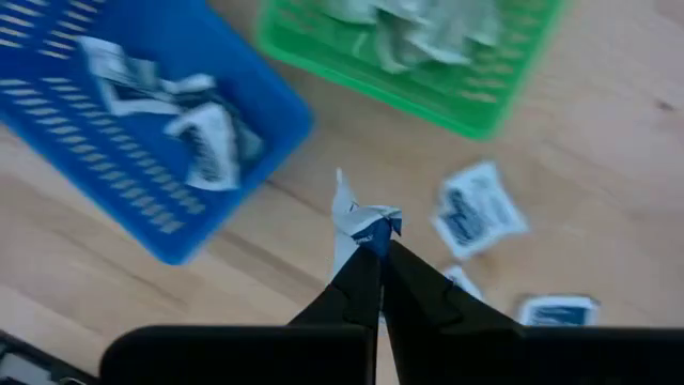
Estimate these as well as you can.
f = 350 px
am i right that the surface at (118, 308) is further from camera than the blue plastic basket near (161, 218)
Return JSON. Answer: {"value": true}
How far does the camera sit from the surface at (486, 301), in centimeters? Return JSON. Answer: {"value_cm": 23.3}
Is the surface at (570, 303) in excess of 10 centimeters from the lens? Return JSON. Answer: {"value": true}
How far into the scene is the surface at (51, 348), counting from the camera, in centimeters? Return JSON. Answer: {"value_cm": 28.6}
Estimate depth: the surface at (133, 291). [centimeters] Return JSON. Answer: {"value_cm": 26.1}
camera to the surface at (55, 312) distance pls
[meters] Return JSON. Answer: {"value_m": 0.274}
